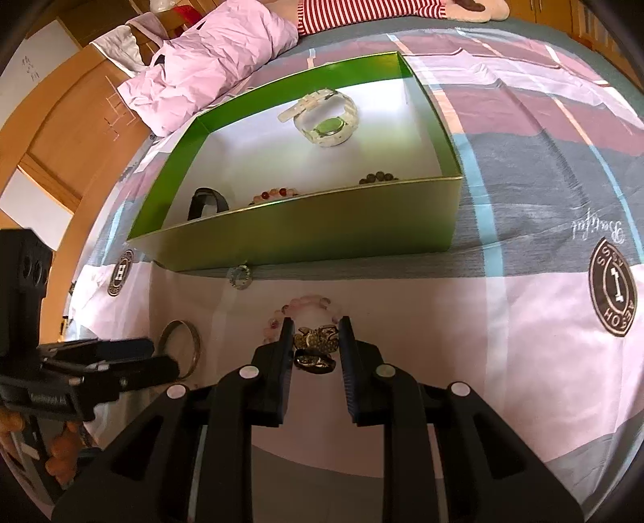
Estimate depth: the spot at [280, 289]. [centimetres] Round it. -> I'd estimate 19 centimetres.
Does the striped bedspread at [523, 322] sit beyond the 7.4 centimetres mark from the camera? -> yes
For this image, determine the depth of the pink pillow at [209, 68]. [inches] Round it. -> The camera is 17 inches from the pink pillow at [209, 68].
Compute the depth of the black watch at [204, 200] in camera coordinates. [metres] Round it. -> 0.26 metres or so.
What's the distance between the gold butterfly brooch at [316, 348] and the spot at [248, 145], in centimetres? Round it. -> 30 centimetres
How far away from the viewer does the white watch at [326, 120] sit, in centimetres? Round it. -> Its depth is about 24 centimetres.
